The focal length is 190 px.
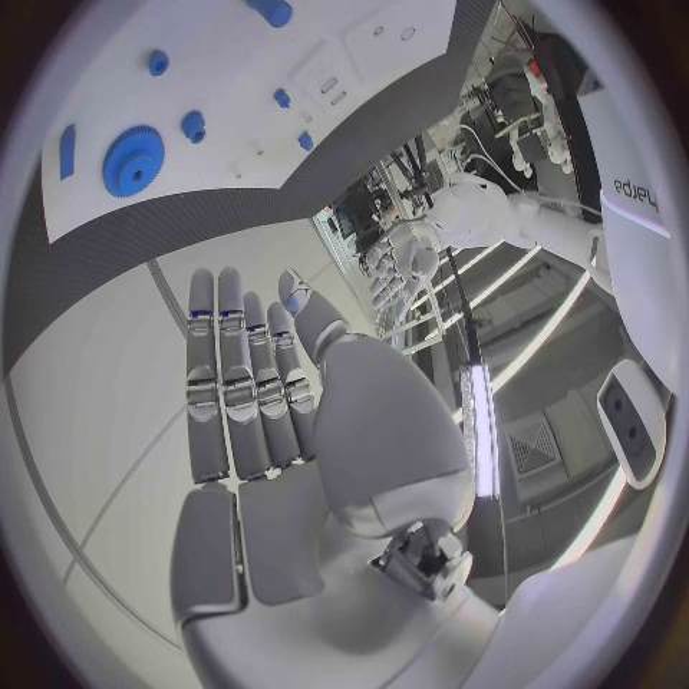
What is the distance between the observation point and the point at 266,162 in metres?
0.245

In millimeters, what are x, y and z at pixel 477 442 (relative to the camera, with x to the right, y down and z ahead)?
(437, 244, 487)

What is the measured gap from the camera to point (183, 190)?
0.166m

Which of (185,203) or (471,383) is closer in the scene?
(185,203)

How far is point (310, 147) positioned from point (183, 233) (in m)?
0.237

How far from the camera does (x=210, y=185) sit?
200mm

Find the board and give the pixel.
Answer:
(228, 73)

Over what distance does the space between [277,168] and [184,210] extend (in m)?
0.169

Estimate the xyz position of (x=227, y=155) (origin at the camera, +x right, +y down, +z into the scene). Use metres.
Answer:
(-0.139, -0.191, 0.175)

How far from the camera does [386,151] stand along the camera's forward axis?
0.480 meters

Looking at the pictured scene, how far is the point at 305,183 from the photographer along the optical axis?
0.410 metres

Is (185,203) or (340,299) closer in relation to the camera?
(185,203)

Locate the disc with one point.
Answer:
[132,160]

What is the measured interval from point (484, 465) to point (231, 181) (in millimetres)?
805

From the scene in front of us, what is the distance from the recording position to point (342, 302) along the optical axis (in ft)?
4.905

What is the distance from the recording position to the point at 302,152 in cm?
28.0

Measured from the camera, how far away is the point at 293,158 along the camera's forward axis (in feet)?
0.925

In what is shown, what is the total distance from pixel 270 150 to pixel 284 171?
89 millimetres
